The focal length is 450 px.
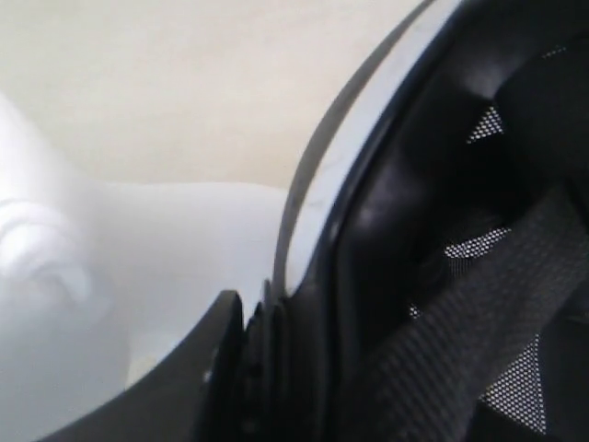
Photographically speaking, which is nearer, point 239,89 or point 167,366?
point 167,366

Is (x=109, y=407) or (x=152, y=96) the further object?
(x=152, y=96)

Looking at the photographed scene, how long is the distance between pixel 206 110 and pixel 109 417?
415 mm

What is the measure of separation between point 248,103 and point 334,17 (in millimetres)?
110

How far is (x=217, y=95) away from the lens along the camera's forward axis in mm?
453

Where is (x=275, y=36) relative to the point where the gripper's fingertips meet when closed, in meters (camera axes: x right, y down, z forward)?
(-0.016, -0.187, 0.307)

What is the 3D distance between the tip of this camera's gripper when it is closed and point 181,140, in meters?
0.37

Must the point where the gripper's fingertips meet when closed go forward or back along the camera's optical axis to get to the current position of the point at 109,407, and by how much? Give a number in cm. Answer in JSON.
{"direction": "back", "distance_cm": 5.2}

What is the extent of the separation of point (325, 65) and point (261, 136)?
0.277 feet

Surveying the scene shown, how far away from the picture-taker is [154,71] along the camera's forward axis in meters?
0.49

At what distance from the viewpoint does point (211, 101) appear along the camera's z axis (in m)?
0.46

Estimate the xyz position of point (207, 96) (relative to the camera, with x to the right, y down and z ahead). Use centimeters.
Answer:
(-8.7, -10.7, 45.9)

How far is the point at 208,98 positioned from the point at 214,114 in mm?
21

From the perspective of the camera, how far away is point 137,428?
0.206ft

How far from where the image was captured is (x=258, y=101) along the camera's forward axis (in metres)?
0.43

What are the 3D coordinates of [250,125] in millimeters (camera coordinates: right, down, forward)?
(-40, -72, 426)

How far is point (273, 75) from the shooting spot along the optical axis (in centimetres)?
42.1

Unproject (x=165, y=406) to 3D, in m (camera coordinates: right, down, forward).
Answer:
(-0.021, 0.033, 0.074)

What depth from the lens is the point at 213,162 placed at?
43.9cm

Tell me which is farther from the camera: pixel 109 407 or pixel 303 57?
pixel 303 57

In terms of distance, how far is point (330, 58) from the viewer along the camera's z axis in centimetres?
39.3

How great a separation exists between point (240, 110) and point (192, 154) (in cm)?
6.6

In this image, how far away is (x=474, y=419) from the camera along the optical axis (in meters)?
0.07

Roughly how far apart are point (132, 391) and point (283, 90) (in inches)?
14.38
